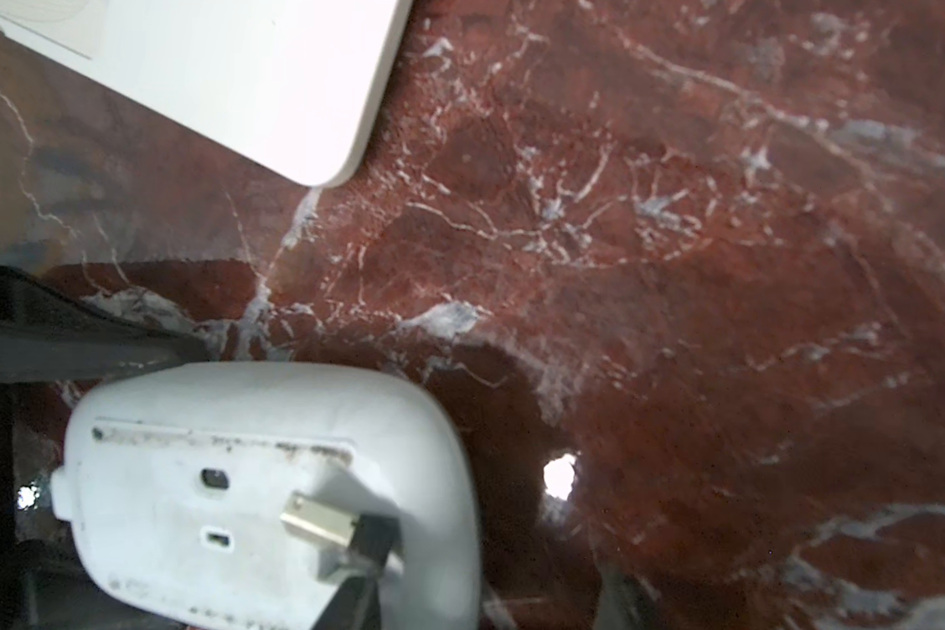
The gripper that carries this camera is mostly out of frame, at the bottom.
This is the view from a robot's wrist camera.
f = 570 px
For the receiver at [336, 530], what's the left/right correction for the gripper (centimeters)? A rough figure will do.
3 cm left
